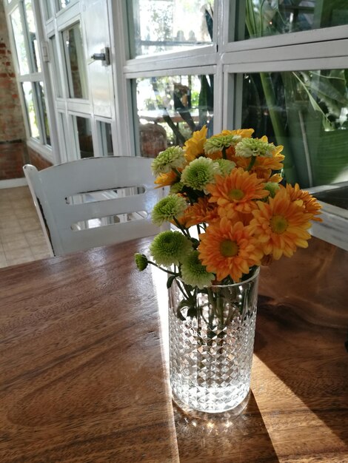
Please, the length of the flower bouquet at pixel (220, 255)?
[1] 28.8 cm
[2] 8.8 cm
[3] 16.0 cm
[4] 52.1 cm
[1] 28.8 cm
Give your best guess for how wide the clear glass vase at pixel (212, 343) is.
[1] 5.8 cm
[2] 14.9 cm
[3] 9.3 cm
[3] 9.3 cm
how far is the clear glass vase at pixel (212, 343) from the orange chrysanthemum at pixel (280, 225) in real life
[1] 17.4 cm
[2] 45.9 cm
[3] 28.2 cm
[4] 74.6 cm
[1] 17.4 cm
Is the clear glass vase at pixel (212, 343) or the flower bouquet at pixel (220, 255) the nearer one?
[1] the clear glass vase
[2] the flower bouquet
[2] the flower bouquet
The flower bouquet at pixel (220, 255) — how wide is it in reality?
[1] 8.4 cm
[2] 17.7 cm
[2] 17.7 cm
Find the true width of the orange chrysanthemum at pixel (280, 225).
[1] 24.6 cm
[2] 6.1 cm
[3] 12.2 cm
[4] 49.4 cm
[2] 6.1 cm
